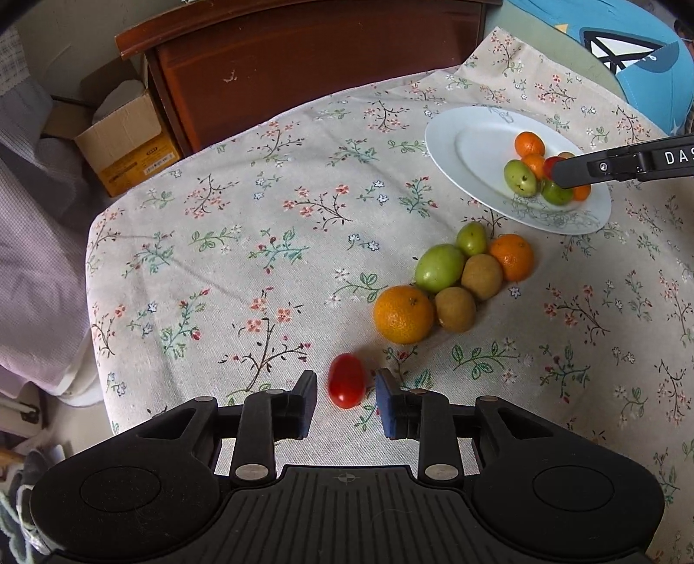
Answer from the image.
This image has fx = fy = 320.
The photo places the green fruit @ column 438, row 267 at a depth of 19.2 centimetres.
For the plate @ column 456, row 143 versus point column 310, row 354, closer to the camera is point column 310, row 354.
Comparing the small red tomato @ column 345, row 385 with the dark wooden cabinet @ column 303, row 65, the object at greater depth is the dark wooden cabinet.
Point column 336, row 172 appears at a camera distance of 26.7 centimetres.
